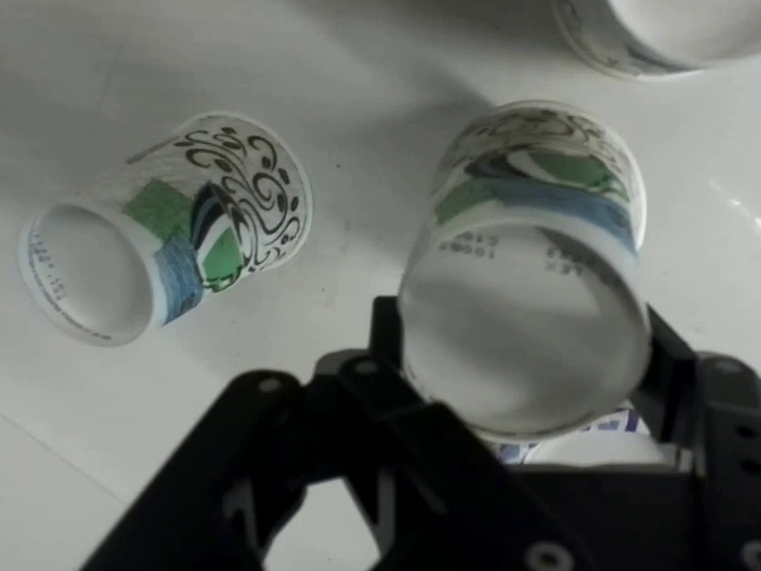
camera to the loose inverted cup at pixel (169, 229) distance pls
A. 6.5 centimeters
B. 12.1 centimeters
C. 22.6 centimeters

C

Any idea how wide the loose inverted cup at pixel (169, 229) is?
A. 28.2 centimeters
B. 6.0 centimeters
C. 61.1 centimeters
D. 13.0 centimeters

B

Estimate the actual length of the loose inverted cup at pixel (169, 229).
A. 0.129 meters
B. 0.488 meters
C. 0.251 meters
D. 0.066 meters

A

